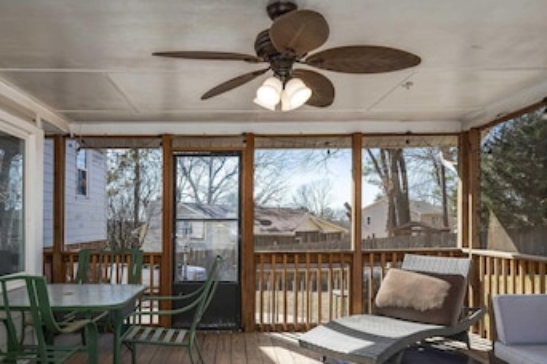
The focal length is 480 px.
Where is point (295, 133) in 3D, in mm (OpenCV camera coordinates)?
(244, -540, 5572)

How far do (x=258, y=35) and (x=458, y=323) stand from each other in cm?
305

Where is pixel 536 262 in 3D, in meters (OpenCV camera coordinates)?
(2.41, 0.75, 4.36)

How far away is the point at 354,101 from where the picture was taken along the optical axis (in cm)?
476

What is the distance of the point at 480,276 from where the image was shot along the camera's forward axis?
17.4ft

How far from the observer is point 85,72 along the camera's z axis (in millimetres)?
3851

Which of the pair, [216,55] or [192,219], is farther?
[192,219]

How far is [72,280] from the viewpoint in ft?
17.6

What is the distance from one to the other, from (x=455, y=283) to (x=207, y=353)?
2.38 metres

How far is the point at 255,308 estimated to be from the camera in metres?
5.37

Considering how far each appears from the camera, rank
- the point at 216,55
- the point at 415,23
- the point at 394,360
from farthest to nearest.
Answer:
the point at 394,360, the point at 415,23, the point at 216,55

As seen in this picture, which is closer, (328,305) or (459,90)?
(459,90)

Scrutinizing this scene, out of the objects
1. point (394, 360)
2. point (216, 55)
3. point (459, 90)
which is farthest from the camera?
point (459, 90)

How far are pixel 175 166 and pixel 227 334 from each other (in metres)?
2.00

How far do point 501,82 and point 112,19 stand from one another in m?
3.24

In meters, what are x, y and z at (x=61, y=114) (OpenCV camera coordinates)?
(-2.28, -0.71, 5.19)

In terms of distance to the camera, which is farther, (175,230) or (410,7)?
(175,230)

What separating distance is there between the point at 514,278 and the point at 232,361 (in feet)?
9.31

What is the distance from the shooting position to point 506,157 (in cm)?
504

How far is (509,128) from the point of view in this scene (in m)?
4.99

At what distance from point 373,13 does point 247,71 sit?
4.09ft

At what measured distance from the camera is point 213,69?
3765 millimetres

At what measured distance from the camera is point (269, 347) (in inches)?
181
